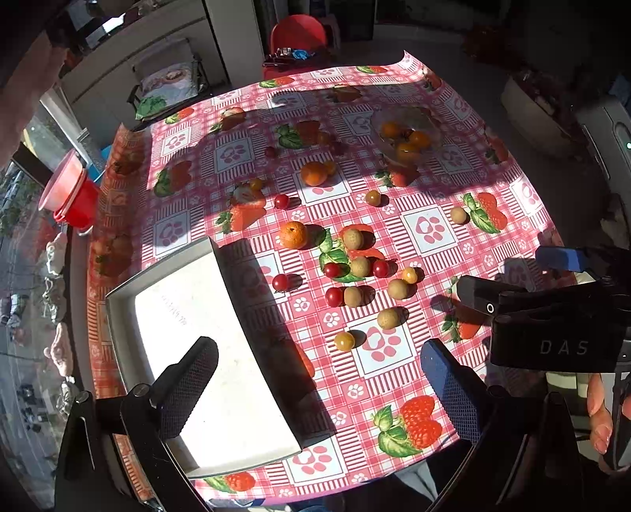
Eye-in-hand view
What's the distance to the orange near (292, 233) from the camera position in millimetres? ~295 millimeters.
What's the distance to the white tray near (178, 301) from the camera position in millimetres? ~297 millimeters.
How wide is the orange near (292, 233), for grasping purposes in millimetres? ~36 millimeters.
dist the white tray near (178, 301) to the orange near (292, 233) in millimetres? ~185 millimeters.
